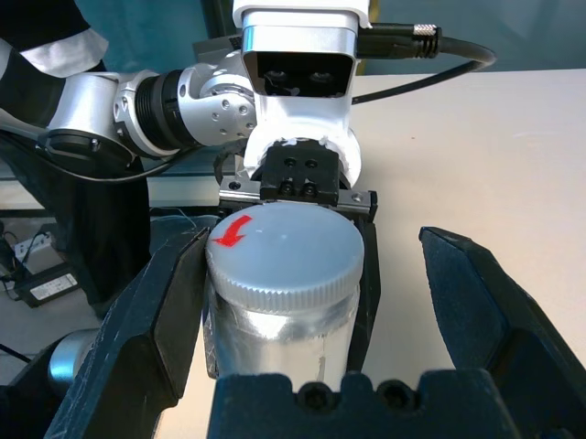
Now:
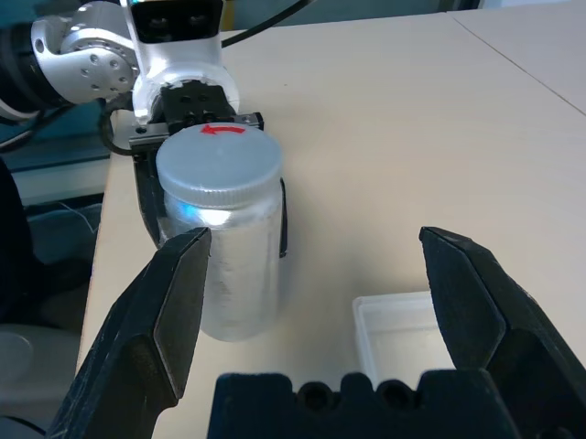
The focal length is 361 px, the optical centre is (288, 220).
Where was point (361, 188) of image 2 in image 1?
hidden
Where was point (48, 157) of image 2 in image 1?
[176, 168]
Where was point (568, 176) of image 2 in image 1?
out of view
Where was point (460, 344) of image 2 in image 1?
on the gripper
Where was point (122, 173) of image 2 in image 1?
hidden
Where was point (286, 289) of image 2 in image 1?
[387, 373]
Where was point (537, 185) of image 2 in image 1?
out of view
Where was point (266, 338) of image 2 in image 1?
hidden
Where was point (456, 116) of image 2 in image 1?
out of view
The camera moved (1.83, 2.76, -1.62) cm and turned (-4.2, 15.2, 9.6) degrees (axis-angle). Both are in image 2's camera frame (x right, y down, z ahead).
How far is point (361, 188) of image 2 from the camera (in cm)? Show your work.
Match in image 1: hidden, so can't triangulate
Depth by eye ≈ 37.6 cm
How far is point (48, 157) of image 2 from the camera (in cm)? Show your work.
Match in image 1: (176, 168)
Lens distortion: small
With the camera's turn undone = (176, 168) rotated by (4.2, -15.2, -9.6) degrees = (46, 163)
Disparity in y = 163 - 157 = 6 px, too small to triangulate
Depth by eye ≈ 149.5 cm
